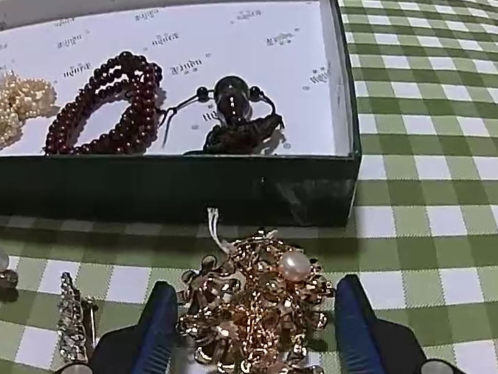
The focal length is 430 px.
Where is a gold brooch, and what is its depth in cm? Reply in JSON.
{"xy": [253, 305], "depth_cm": 12.1}
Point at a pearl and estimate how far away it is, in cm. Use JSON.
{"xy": [292, 263], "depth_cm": 12.3}
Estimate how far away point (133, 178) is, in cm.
14.0
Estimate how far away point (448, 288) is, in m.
0.132
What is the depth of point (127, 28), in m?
0.278
